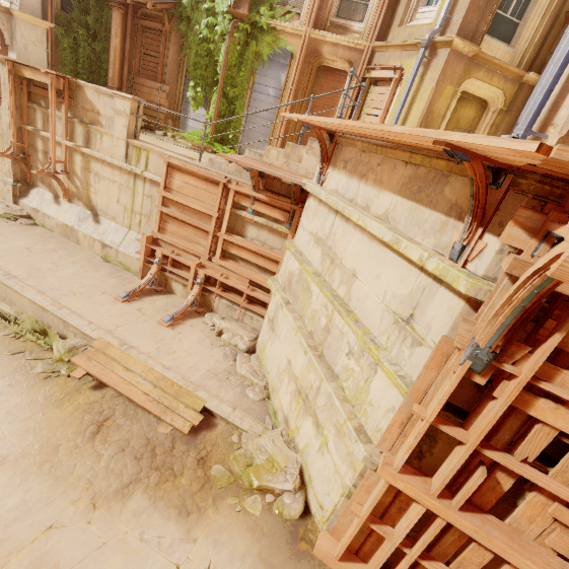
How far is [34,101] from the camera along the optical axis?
9516 millimetres

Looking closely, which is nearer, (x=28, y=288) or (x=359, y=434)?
(x=359, y=434)

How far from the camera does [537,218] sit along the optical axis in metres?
2.39

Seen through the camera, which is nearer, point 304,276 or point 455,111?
point 304,276

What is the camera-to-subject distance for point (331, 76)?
11.8m

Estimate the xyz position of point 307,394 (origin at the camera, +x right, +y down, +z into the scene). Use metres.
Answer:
(0.36, 1.76, 5.27)

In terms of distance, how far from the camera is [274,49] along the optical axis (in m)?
11.8

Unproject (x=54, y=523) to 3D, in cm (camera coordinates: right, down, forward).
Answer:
(-290, 301, 397)

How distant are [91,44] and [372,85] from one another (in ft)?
37.5

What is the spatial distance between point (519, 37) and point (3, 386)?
1534cm

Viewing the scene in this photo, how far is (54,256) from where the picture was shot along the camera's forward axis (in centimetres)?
896

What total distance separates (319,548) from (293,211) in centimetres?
593

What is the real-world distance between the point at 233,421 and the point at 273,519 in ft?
5.67

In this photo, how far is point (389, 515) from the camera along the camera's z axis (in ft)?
12.3

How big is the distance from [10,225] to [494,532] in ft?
43.0

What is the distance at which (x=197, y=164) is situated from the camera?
8.05 m

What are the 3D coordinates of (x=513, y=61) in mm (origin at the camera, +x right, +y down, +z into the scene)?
(6580, -6438, 9633)

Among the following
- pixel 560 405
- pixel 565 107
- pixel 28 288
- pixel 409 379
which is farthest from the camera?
pixel 28 288

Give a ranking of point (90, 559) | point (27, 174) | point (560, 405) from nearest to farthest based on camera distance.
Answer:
1. point (560, 405)
2. point (90, 559)
3. point (27, 174)

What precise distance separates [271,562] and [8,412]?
493cm

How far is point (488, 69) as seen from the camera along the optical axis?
30.7 feet

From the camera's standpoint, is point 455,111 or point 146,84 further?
point 146,84

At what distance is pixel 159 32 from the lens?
12725 mm
